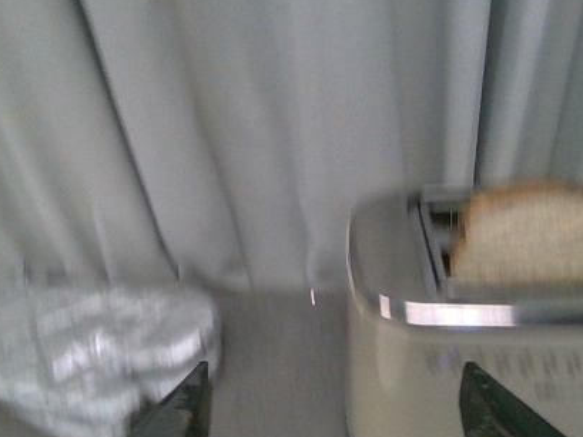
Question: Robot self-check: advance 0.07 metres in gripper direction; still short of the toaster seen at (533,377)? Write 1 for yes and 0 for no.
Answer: 1

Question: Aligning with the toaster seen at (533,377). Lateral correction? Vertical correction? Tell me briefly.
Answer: Just 0.143 metres to the right and 0.164 metres down.

